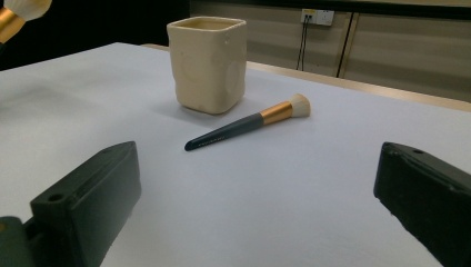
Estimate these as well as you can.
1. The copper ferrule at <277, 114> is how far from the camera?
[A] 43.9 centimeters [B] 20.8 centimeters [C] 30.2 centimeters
C
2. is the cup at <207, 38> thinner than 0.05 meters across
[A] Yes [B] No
B
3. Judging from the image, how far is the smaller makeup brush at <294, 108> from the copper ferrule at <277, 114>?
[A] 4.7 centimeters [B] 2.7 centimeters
B
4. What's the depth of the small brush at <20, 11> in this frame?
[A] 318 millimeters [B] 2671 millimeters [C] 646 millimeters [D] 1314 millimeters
A
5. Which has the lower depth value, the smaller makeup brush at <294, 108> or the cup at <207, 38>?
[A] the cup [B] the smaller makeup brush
A
